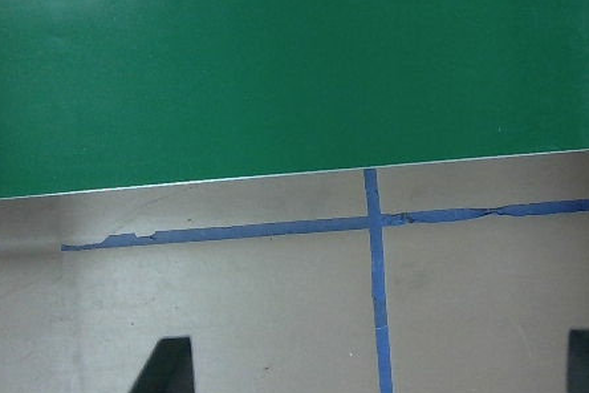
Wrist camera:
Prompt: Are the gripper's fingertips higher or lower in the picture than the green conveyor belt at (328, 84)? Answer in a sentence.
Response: The gripper's fingertips are lower in the picture.

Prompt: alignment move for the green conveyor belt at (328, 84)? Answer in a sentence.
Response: Move 1.4 cm left and 6.1 cm up.

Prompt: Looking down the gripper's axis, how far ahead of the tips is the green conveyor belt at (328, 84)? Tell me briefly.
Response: 26.3 cm.

